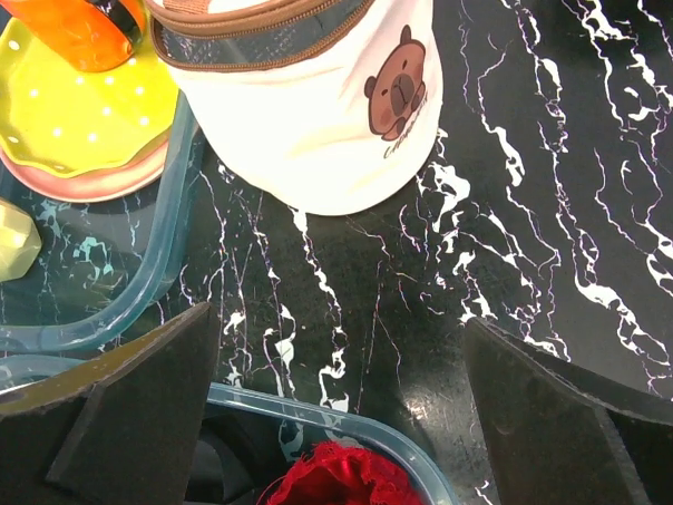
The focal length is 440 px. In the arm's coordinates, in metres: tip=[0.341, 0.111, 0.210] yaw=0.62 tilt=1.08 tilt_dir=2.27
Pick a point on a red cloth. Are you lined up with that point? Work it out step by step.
Red cloth: pixel (337, 491)
Spot straight below the gripper: (375, 347)
Gap right in the picture ≈ -0.021 m
Gap up in the picture ≈ -0.088 m
Picture right, in the arm's axes = (cos(yaw), sin(yaw)) = (cos(0.62), sin(0.62)) = (0.814, 0.581)
Picture up, in the arm's axes = (-sin(yaw), cos(yaw)) = (-0.581, 0.814)
Move = gap right × picture right + gap up × picture up = -0.021 × (0.814, 0.581) + (-0.088) × (-0.581, 0.814) = (0.034, -0.084) m
New position = tip + move = (0.341, 0.111) + (0.034, -0.084) = (0.375, 0.027) m
Distance to move = √(0.034² + (-0.084)²) = 0.091 m
Lined up (within 0.02 m)? 0.091 ≥ 0.02, so no
